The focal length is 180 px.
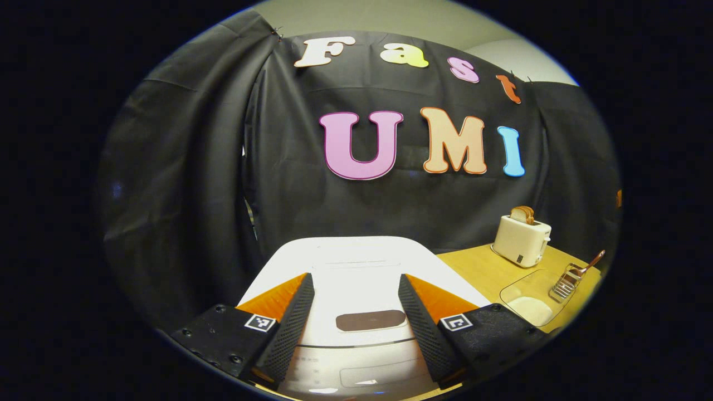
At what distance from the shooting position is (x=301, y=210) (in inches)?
23.50

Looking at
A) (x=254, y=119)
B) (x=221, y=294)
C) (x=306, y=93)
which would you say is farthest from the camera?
(x=306, y=93)

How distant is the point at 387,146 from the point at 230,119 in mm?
565

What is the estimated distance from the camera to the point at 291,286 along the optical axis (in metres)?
0.119

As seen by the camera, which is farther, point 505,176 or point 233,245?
point 505,176

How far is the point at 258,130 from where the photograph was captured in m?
0.505

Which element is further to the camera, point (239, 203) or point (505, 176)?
point (505, 176)

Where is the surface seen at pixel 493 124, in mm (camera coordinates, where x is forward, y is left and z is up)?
(569, -643, 428)

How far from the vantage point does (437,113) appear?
551 mm

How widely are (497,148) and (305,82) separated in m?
0.908

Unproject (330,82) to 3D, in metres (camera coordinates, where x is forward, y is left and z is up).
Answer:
(0.550, 0.105, 0.553)

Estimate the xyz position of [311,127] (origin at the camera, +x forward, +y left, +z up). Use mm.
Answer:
(594, 169, 328)

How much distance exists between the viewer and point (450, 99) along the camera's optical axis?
548 millimetres

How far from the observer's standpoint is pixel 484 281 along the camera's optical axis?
365 mm

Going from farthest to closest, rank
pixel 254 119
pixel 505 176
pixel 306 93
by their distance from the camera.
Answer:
1. pixel 505 176
2. pixel 306 93
3. pixel 254 119

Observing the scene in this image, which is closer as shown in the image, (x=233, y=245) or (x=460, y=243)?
(x=233, y=245)

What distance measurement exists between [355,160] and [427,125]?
1.048ft

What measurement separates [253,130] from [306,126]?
0.648ft

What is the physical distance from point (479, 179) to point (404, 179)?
35.6 centimetres

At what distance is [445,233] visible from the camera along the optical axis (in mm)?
685

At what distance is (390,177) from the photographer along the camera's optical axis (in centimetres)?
62.8

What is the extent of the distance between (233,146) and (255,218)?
0.966 ft

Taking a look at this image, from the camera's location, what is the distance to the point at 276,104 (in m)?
0.523
